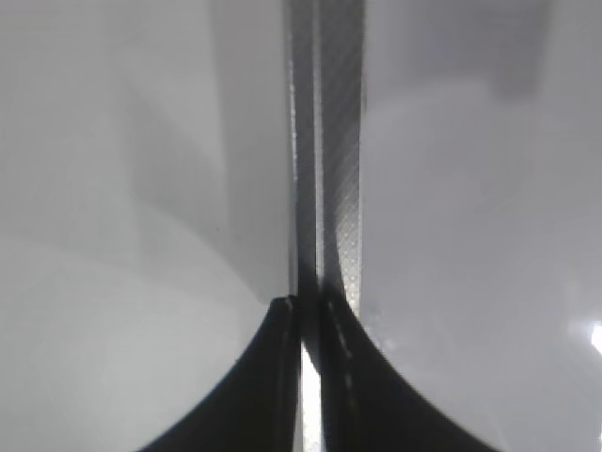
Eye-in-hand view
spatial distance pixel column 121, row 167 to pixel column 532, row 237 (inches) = 4.1
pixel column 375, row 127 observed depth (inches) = 4.1
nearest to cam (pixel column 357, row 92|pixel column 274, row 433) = pixel column 274, row 433
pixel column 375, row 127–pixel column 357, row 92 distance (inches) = 0.4
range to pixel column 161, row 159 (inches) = 4.3
